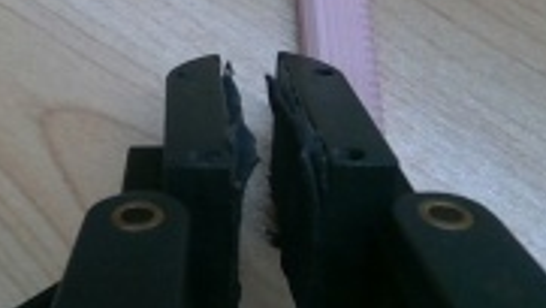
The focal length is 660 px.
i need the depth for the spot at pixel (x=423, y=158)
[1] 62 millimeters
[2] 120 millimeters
2
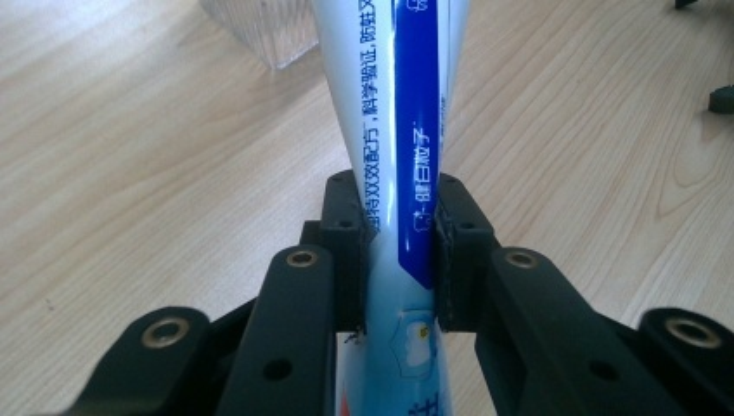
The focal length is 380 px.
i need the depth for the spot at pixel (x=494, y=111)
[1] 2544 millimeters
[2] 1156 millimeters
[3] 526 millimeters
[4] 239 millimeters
4
